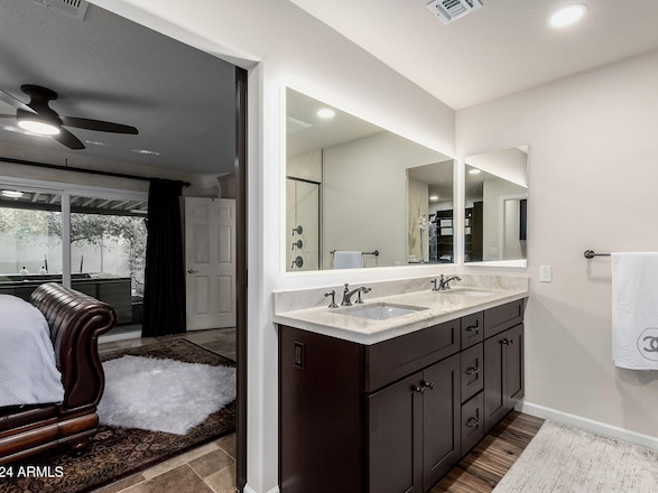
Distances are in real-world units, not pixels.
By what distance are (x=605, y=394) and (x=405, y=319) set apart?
1.79 m

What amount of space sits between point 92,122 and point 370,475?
3.17 m

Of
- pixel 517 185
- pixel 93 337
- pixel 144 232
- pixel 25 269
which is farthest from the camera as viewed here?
pixel 144 232

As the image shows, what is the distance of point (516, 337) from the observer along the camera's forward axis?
8.06 feet

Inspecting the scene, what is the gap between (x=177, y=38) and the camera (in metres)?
1.39

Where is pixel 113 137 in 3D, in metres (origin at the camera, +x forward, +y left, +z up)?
(3.79, 2.32, 1.18)

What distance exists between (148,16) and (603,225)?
109 inches

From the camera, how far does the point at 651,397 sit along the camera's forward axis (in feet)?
6.73

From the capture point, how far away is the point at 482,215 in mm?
2862

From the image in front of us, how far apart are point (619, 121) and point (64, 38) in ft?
11.4

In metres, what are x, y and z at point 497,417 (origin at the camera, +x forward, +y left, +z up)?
(2.23, -1.11, -1.13)

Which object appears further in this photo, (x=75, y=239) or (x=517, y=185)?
(x=75, y=239)

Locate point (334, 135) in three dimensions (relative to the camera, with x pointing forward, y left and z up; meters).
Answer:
(2.05, -0.04, 0.67)

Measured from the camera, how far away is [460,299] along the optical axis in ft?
7.04

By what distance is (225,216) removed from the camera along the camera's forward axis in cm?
538

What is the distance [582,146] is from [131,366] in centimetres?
436

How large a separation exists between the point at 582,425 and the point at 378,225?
1951 mm

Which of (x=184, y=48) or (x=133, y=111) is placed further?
(x=133, y=111)

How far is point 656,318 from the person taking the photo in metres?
1.96

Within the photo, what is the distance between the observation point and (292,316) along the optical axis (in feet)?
5.24

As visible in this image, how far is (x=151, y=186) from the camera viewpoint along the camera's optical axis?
16.3ft

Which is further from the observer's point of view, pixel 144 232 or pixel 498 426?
pixel 144 232

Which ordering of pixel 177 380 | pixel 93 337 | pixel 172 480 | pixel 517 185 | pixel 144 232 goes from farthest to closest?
pixel 144 232 → pixel 177 380 → pixel 517 185 → pixel 93 337 → pixel 172 480
